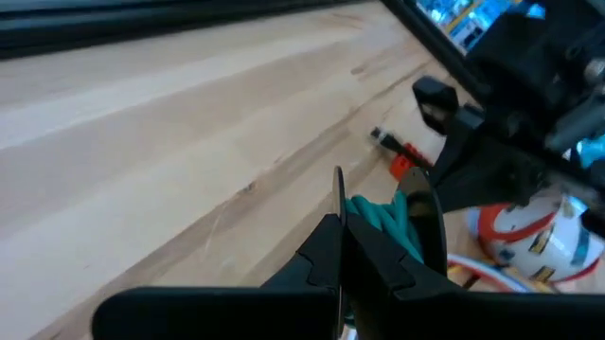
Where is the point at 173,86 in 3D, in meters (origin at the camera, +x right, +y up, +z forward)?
(-0.096, 0.062, 0.228)

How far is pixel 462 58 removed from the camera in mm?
583

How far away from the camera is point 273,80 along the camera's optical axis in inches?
11.48

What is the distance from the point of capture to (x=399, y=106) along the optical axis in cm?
39.3

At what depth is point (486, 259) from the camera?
0.316m

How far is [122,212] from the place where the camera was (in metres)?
0.168

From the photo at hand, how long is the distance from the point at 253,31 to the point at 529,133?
25.8 cm

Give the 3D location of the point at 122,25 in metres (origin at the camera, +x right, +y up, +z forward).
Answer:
(-0.129, 0.104, 0.221)

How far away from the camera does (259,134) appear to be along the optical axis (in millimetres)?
248

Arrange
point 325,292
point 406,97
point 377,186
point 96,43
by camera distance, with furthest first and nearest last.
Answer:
point 406,97 → point 377,186 → point 96,43 → point 325,292

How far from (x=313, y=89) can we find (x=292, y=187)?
0.419 ft

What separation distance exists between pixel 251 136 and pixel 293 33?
0.173m

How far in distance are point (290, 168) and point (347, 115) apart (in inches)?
4.49

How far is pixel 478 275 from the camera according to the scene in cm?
29.2

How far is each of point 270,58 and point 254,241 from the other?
0.191m

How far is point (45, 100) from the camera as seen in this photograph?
0.580 feet

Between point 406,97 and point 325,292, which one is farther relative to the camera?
point 406,97

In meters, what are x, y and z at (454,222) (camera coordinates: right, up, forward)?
(0.164, -0.056, 0.326)

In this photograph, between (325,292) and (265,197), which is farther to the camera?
(265,197)

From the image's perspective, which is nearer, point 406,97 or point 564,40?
point 564,40

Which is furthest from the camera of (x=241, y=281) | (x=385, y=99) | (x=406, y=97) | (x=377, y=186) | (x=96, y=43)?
(x=406, y=97)

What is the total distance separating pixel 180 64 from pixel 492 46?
0.724ft

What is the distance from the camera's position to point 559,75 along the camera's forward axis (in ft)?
0.568
